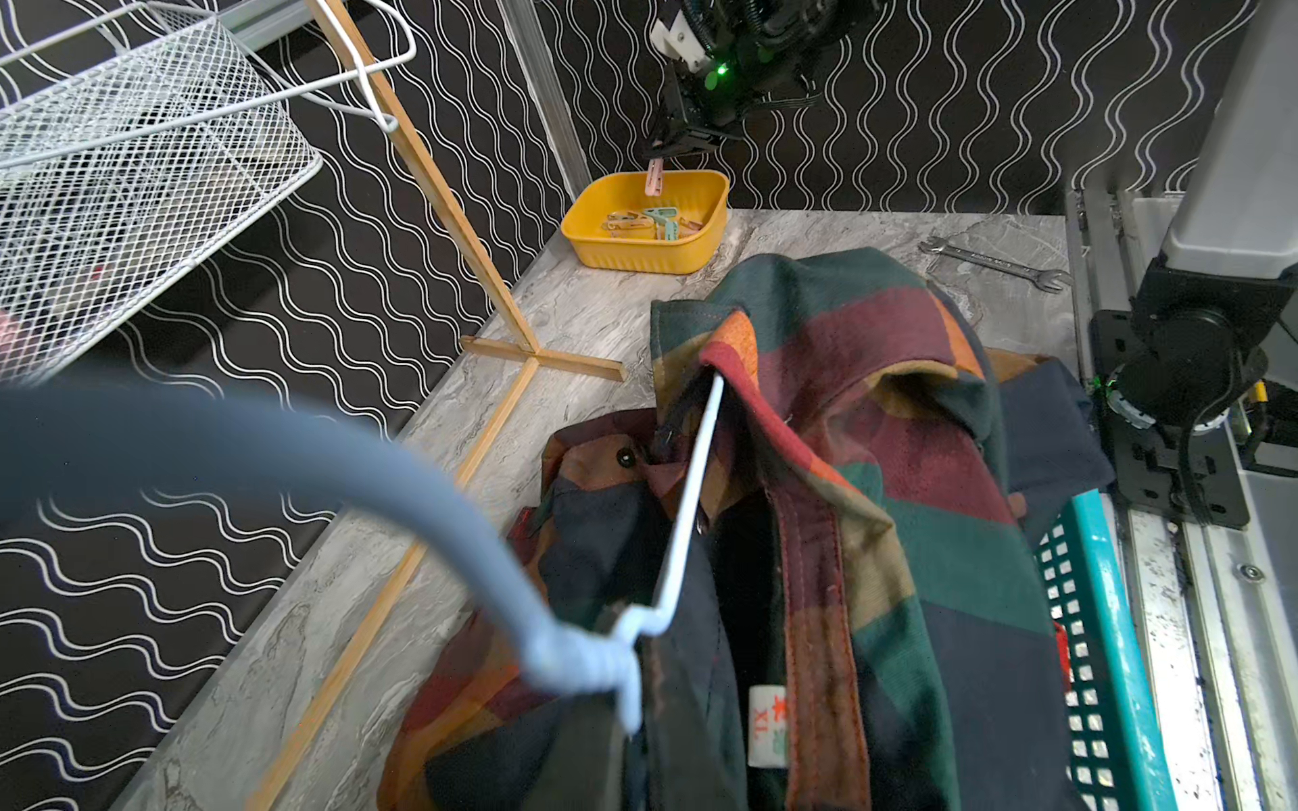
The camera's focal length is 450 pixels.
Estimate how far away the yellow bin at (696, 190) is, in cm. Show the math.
Real span: about 25.5 cm
Opposite edges: (562, 222), (726, 222)
Span in pixels = 726 - 562 = 164 px
Depth = focal length * real span / span in pixels = 450 * 25.5 / 164 = 70.0 cm
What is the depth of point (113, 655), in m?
0.419
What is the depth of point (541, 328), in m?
0.661
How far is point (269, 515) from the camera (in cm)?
50.6
